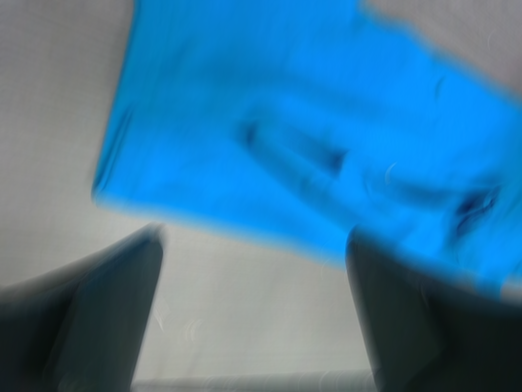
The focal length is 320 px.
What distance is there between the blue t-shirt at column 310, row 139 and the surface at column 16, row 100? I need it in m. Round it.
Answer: 0.20
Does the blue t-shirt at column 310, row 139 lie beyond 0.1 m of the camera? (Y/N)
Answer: Y
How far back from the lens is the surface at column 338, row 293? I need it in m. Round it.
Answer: 0.37
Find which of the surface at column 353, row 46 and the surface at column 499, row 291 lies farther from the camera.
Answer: surface at column 499, row 291
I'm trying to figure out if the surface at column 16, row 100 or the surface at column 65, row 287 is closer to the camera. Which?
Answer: surface at column 65, row 287
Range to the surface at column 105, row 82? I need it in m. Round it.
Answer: 0.20
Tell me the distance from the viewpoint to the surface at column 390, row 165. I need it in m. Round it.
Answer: 0.30
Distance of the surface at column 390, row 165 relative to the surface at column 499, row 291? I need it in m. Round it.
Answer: 0.32
